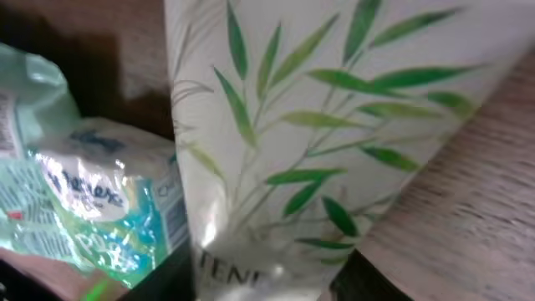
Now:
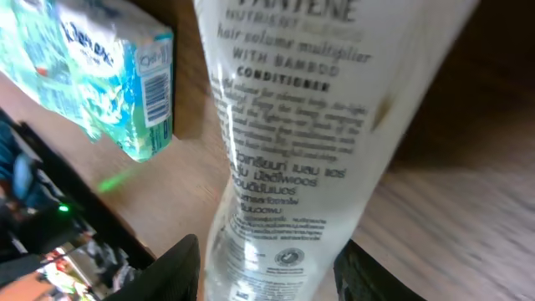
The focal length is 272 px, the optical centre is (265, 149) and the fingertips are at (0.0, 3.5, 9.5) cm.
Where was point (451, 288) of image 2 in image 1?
out of view
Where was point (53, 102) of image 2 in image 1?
[31, 245]
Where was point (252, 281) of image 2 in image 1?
out of view
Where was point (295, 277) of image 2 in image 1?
out of view
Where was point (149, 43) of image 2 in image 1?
[164, 168]
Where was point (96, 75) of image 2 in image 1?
[100, 220]
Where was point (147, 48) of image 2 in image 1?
[164, 176]
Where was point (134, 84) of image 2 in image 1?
[153, 222]
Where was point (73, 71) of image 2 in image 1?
[65, 218]
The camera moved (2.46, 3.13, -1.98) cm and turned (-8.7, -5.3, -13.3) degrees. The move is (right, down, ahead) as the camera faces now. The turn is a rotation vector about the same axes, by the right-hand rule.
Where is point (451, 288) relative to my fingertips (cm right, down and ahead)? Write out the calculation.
In image 1: out of view, so can't triangulate
Estimated depth ≈ 10.0 cm
Right of the camera = (x - centre x) × depth / focal length = (451 - 265) × 10.0 / 272 = 6.8 cm
Down from the camera = (y - centre y) × depth / focal length = (288 - 149) × 10.0 / 272 = 5.1 cm
Offset = (right, down, depth) - fingertips = (6.8, 5.1, 10.0) - (0.0, 3.5, 9.5) = (6.8, 1.6, 0.5) cm
Between the fingers? no
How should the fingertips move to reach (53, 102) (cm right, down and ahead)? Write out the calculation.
In image 1: (31, 245)
Lens distortion: small
Corrected for the turn = (31, 245) rotated by (8.7, 5.3, 13.3) degrees = (67, 148)
Disparity in y = 148 - 102 = 46 px
Pixels from centre = 148 - 149 = -1 px
Depth = (focal length × move down - pixels from centre × move ahead) / disparity = (272 × 3.13 - (-1) × (-1.98)) / 46 = (851.36 - 1.98) / 46 = 849.38 / 46 = 18.5 cm
Right of the camera ≈ -14.6 cm
Down from the camera ≈ -3.2 cm
Offset = (right, down, depth) - fingertips = (-14.6, -3.2, 18.5) - (0.0, 3.5, 9.5) = (-14.6, -6.7, 9.0) cm
Between the fingers? no
